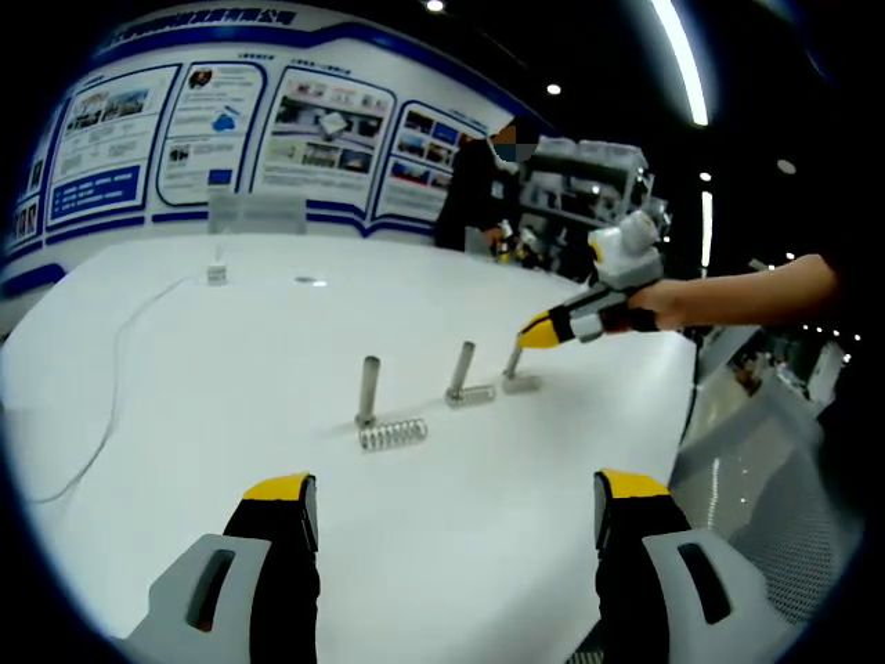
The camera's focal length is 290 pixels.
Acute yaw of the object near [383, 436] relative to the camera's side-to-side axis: 31°
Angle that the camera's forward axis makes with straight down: 68°
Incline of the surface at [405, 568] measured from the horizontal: 0°
